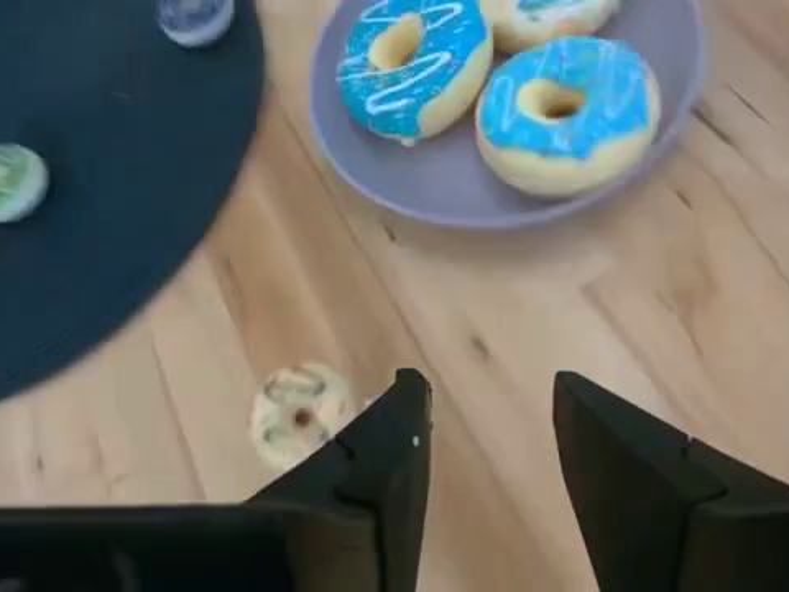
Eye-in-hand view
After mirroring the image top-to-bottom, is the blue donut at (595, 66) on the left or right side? right
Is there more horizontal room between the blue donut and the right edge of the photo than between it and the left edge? no
